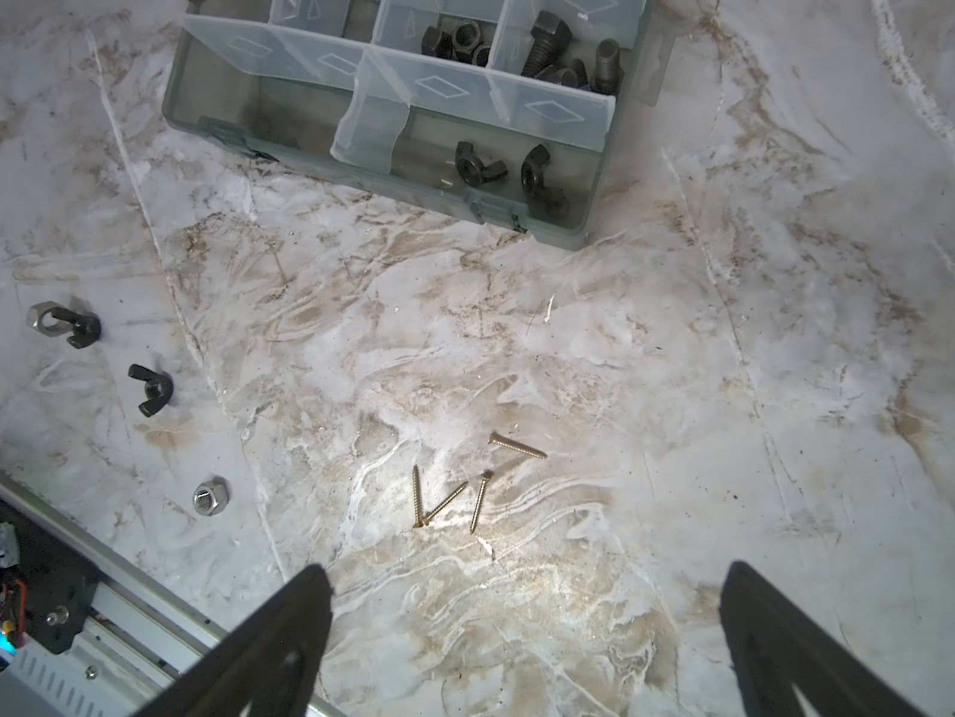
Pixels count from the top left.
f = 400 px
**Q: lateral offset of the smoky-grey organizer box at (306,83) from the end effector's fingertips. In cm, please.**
Left 16.2 cm.

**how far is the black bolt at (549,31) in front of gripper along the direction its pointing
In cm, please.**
24.1 cm.

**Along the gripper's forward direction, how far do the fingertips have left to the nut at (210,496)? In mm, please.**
167 mm.

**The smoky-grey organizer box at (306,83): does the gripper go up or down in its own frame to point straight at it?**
Up.

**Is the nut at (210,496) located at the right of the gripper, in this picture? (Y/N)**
N.

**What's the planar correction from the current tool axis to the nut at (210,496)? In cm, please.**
Left 23.6 cm / down 13.9 cm.

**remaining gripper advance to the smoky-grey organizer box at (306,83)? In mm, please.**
297 mm.

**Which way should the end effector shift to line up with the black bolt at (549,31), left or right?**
Right.

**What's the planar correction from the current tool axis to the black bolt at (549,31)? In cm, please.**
Right 1.7 cm / up 14.2 cm.

